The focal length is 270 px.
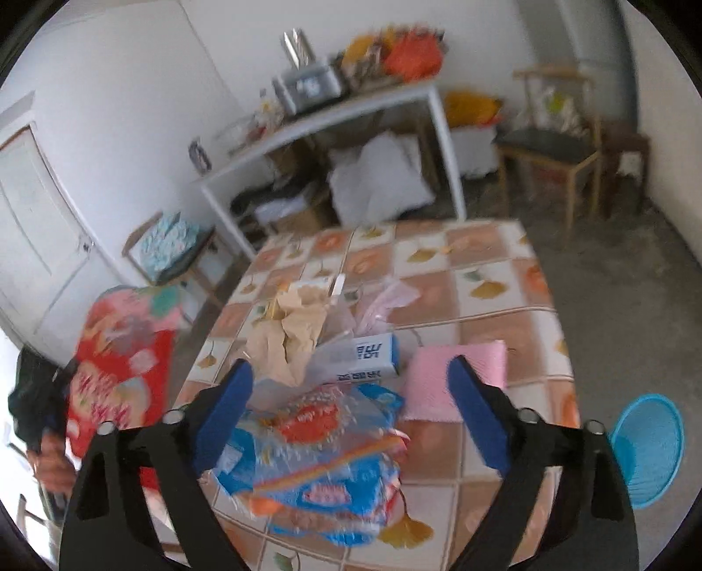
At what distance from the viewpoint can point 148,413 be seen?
0.172 m

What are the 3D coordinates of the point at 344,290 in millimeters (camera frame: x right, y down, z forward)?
(-6, -2, 459)

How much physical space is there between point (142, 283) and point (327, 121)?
4.544 ft

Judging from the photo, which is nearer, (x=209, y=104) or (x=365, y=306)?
(x=365, y=306)

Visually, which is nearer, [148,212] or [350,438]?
[350,438]

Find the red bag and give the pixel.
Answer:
[118, 364]

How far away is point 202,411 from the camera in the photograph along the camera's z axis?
0.256 ft

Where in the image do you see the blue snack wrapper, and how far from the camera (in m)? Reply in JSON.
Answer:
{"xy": [316, 456], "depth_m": 0.191}

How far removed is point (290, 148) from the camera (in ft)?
5.291

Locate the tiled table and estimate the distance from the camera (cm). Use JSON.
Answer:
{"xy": [495, 246], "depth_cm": 38.8}

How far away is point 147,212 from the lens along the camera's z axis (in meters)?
1.297

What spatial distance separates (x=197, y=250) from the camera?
49.68 inches

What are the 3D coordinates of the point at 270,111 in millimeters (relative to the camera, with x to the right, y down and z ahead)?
(-433, -1001, 1231)

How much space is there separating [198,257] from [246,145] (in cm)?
62.2

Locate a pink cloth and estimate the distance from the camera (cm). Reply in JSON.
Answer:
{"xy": [438, 377], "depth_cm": 25.6}

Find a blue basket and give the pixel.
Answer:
(649,448)

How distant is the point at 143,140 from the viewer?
1217 mm

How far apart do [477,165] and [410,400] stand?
1639 millimetres

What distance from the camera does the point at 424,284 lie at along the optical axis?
1.296 ft

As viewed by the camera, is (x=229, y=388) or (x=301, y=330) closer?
(x=229, y=388)

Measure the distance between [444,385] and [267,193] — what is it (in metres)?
1.272

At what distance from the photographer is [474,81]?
1389 mm
